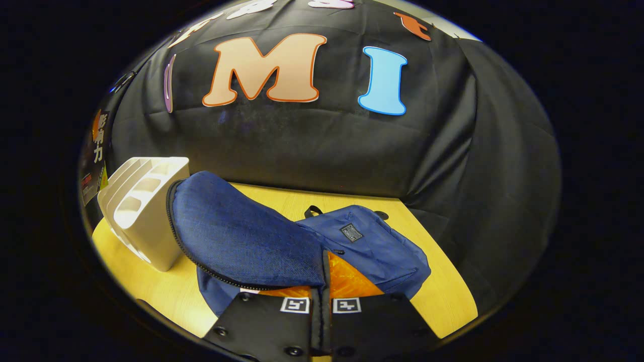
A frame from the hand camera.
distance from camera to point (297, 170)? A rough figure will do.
Roughly 56 centimetres.
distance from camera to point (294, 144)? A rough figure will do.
Roughly 51 centimetres.
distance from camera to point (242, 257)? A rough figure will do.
Roughly 8 centimetres.
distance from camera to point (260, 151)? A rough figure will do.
Roughly 51 centimetres.
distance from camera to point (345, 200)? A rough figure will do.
Roughly 57 centimetres.
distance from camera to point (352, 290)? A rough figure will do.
Roughly 8 centimetres.
